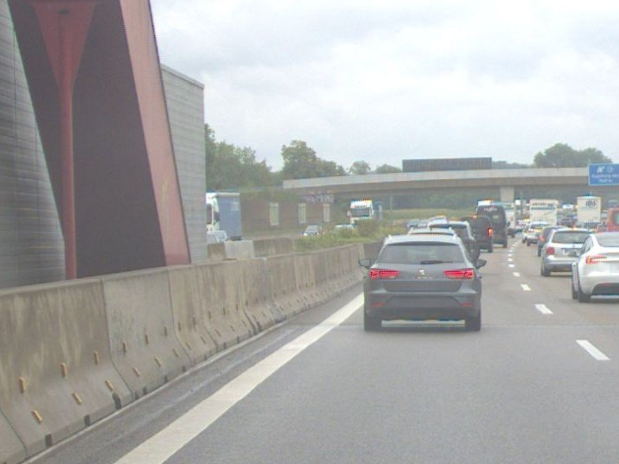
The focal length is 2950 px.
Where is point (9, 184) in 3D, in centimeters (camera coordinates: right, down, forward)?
(-354, -56, 3515)

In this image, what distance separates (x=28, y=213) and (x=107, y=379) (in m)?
15.2

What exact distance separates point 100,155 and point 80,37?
1.37 metres

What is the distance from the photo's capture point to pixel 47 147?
3889 centimetres

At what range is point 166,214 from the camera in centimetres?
3880

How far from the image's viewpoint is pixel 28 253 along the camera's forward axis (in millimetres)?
36672

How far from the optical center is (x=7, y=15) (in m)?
35.4

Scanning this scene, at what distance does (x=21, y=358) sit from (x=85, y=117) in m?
18.9

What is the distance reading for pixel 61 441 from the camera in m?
18.6

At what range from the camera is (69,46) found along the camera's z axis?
116 feet

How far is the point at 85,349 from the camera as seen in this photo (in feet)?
68.9

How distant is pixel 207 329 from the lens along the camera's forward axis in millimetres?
30224

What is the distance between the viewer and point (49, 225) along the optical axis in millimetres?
38524

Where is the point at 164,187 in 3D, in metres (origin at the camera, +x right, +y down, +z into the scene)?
(-1.86, -0.57, 38.09)

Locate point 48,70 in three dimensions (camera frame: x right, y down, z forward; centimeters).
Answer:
(-344, -212, 3910)
